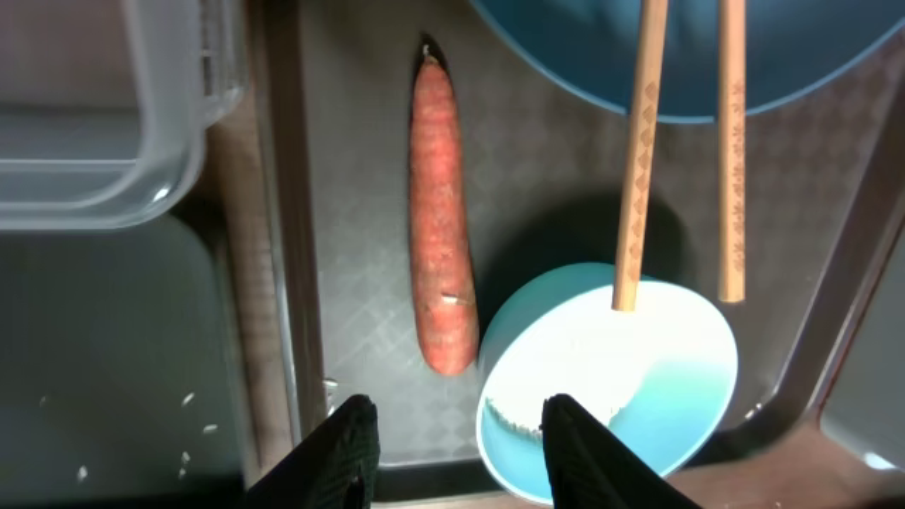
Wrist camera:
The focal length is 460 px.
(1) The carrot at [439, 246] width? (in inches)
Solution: 0.8in
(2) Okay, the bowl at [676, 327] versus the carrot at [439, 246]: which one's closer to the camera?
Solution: the carrot
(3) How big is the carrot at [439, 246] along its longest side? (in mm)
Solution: 128mm
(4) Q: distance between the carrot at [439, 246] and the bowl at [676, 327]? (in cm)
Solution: 12.2cm
